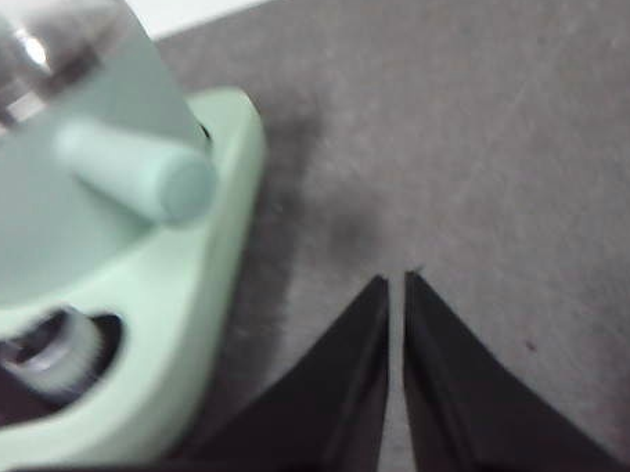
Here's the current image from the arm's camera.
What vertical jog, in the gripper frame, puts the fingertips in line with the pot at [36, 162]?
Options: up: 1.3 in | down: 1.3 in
down: 1.3 in
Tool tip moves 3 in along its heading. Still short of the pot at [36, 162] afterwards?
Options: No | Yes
Yes
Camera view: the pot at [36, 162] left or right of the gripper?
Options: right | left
left
